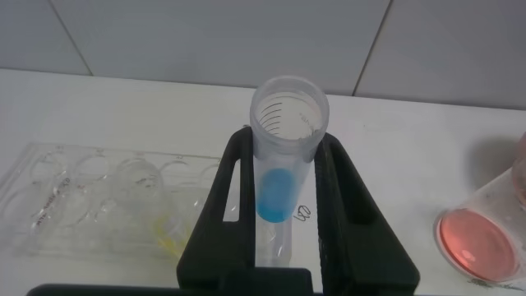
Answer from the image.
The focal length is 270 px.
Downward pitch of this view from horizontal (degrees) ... 53 degrees
